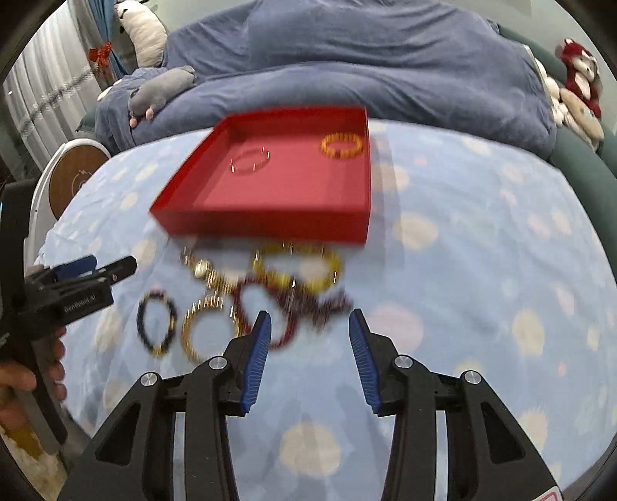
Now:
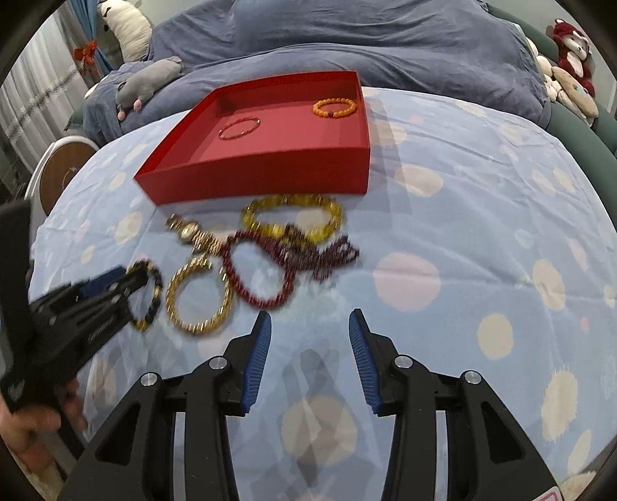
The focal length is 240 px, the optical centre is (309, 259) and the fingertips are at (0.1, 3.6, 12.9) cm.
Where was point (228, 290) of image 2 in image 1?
[238, 330]
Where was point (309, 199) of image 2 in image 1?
[312, 249]
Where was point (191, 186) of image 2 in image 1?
[203, 222]
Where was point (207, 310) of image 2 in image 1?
[219, 345]
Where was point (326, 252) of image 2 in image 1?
[325, 302]
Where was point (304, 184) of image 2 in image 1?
[308, 231]
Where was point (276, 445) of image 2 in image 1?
[279, 462]
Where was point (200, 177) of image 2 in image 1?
[212, 216]
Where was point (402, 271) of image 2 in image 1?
[391, 321]
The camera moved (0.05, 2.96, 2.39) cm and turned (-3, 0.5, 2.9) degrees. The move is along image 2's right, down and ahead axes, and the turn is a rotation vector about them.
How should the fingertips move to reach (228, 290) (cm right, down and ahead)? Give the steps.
Match in image 1: (238, 330)
Lens distortion: too large to triangulate
Estimated depth ≈ 16.5 cm
Right of the camera ≈ -5.9 cm
Down from the camera ≈ 2.3 cm
From the fingertips = (right, down, depth) − fingertips = (-5.9, 2.3, 16.5) − (0.1, 3.6, 12.9) = (-6.0, -1.3, 3.6) cm
Between the fingers? no
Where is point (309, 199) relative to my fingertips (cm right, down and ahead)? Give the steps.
Match in image 1: (312, 249)
Lens distortion: small
With the camera's turn undone = (312, 249) rotated by (3, -0.5, -2.9) degrees = (309, 236)
Shift in y = 236 − 199 = 37 px
Pixels from centre = 236 − 259 = -23 px
Depth = (focal length × move down − pixels from centre × move ahead) ÷ shift = (240 × 2.96 − (-23) × 2.39) ÷ 37 = (710.4 − (-54.97)) ÷ 37 = 765.37 ÷ 37 = 20.7 cm
Right of the camera = (x − centre x) × depth ÷ focal length = (309 − 309) × 20.7 ÷ 240 = 0.0 cm
Down from the camera = (y − centre y) × depth ÷ focal length = (199 − 259) × 20.7 ÷ 240 = -5.2 cm
From the fingertips = (right, down, depth) − fingertips = (0.0, -5.2, 20.7) − (0.1, 3.6, 12.9) = (-0.1, -8.8, 7.8) cm
Between the fingers? no
